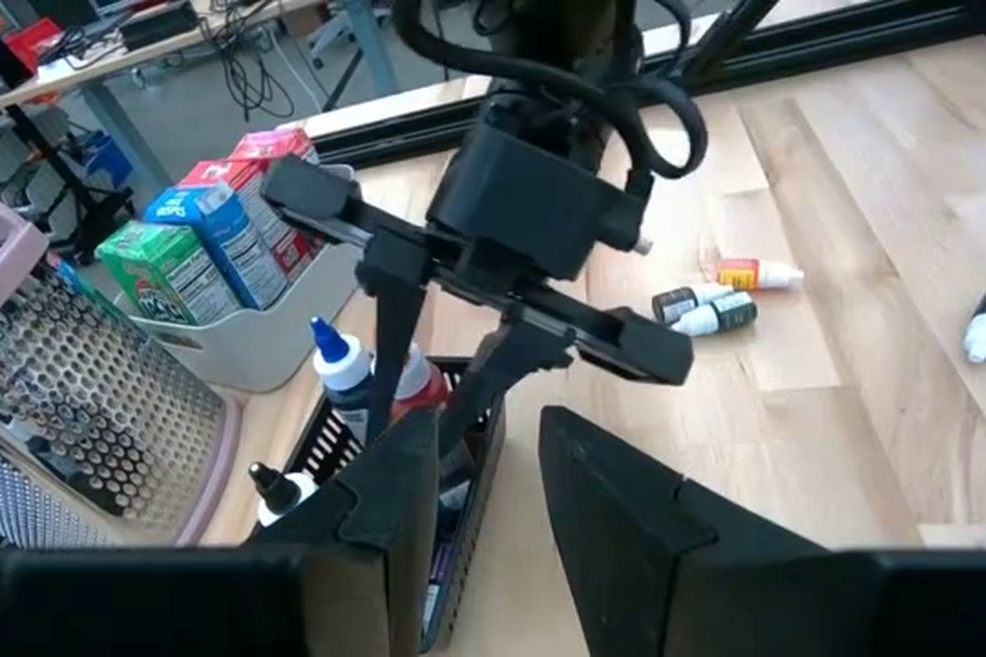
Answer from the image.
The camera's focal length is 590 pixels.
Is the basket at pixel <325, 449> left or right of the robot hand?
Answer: left
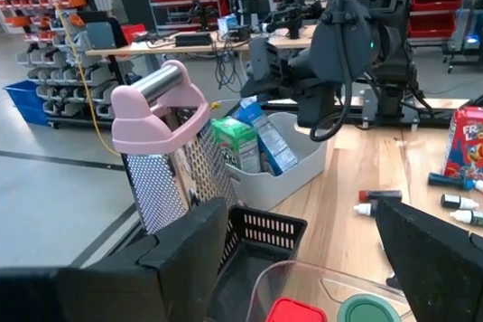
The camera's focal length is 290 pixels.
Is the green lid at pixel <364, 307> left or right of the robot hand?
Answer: right
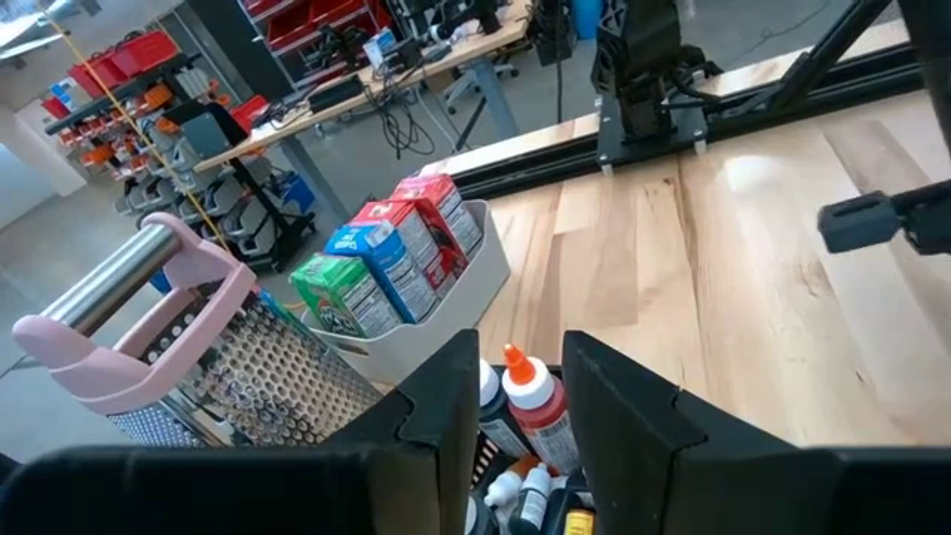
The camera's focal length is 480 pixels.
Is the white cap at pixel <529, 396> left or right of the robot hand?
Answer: right
